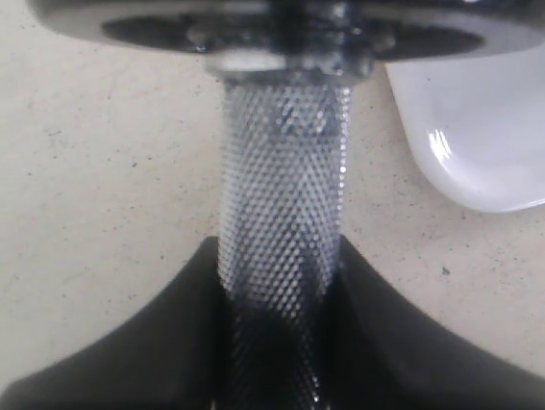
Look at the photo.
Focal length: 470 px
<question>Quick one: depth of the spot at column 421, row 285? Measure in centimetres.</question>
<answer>18.1 centimetres or so.</answer>
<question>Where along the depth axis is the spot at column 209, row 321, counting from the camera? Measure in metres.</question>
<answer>0.089 metres or so.</answer>
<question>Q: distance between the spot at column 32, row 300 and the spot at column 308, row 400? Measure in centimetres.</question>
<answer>Roughly 11.4 centimetres in a straight line.</answer>
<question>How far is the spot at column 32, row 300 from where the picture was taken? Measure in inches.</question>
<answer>Around 6.6 inches.</answer>
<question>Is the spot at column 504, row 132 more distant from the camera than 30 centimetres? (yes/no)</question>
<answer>No</answer>
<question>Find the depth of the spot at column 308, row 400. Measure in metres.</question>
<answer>Looks like 0.100 metres.</answer>
